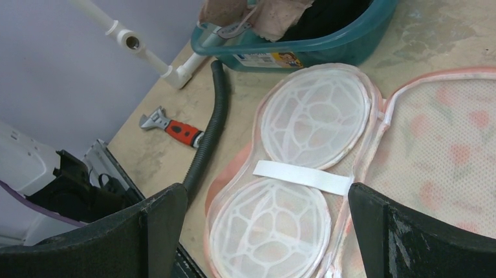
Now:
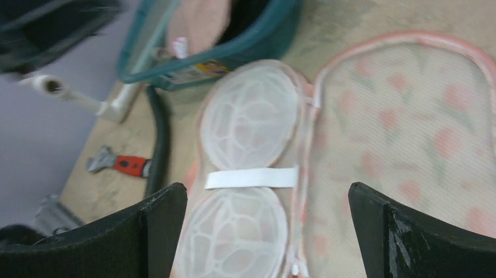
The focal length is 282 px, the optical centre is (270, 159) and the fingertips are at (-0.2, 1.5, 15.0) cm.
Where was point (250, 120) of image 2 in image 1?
[312, 119]
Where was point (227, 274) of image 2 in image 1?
[258, 261]
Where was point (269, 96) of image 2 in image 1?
[338, 101]
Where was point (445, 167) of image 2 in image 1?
out of view
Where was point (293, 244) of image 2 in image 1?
[332, 251]
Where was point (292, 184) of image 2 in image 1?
[344, 193]
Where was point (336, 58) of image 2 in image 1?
[419, 79]
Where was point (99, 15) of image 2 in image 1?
out of view
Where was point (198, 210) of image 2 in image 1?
[242, 193]
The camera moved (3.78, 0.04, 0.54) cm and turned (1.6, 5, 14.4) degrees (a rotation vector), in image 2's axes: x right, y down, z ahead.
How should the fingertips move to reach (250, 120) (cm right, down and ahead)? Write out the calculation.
Match in image 1: (312, 119)
Lens distortion: small
Without the rotation = (312, 119) rotated by (-1.6, -5, -14.4) degrees = (277, 121)
Shift in x = 277 − 250 = 27 px
Pixels from centre = 277 − 270 = 7 px
Depth = (focal length × move right − pixels from centre × move ahead) / shift = (282 × 3.78 − 7 × 0.54) / 27 = (1065.96 − 3.78) / 27 = 1062.18 / 27 = 39.3 cm
Right of the camera = (x − centre x) × depth / focal length = (250 − 270) × 39.3 / 282 = -2.8 cm
Down from the camera = (y − centre y) × depth / focal length = (120 − 159) × 39.3 / 282 = -5.4 cm
From the fingertips = (right, down, depth) − fingertips = (-2.8, -5.4, 39.3) − (-0.2, 1.5, 15.0) = (-2.6, -6.9, 24.3) cm
Between the fingers? no
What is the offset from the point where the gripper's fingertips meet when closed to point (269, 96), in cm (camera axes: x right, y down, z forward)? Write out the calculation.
Match in image 1: (338, 101)
Lens distortion: small
Without the rotation = (338, 101) rotated by (-1.6, -5, -14.4) degrees = (297, 98)
Shift in x = 297 − 269 = 28 px
Pixels from centre = 297 − 270 = 27 px
Depth = (focal length × move right − pixels from centre × move ahead) / shift = (282 × 3.78 − 27 × 0.54) / 28 = (1065.96 − 14.58) / 28 = 1051.38 / 28 = 37.5 cm
Right of the camera = (x − centre x) × depth / focal length = (269 − 270) × 37.5 / 282 = -0.1 cm
Down from the camera = (y − centre y) × depth / focal length = (96 − 159) × 37.5 / 282 = -8.4 cm
From the fingertips = (right, down, depth) − fingertips = (-0.1, -8.4, 37.5) − (-0.2, 1.5, 15.0) = (0.1, -9.9, 22.5) cm
Between the fingers? no
